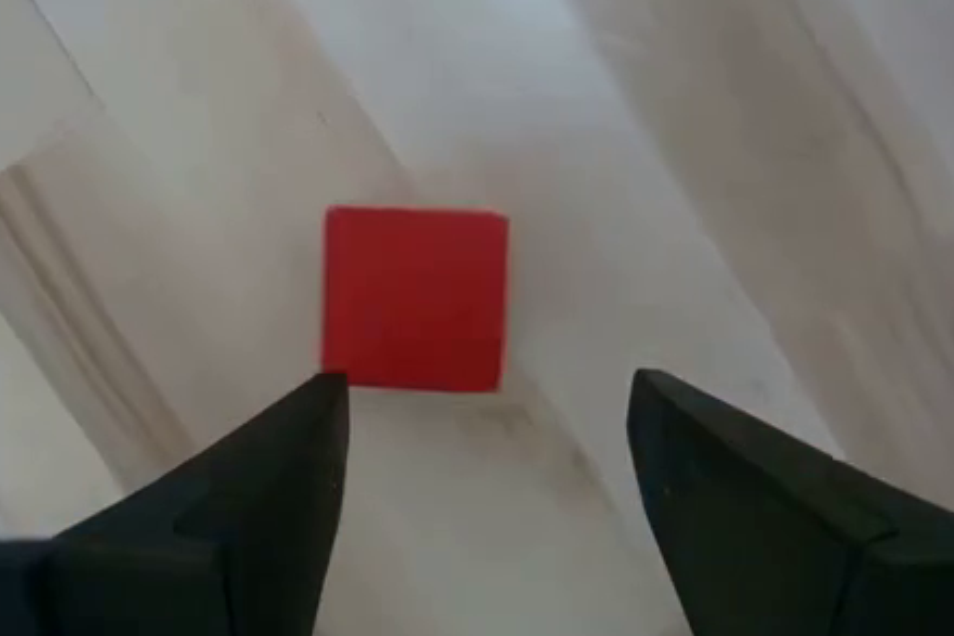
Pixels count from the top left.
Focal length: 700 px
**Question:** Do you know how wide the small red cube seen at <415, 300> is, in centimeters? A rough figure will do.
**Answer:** 3 cm

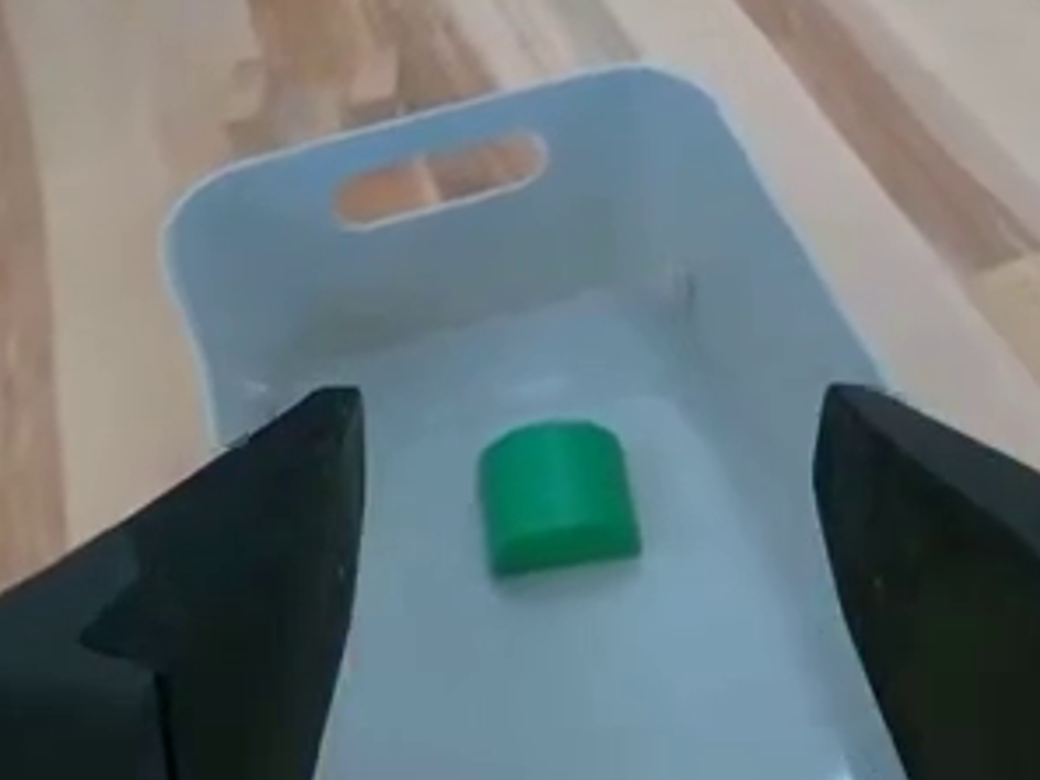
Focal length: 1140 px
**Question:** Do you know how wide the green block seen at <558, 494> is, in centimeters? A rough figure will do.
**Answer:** 4 cm

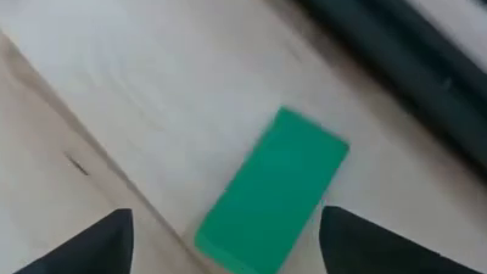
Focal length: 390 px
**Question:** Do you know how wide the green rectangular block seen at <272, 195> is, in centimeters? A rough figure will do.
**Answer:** 3 cm

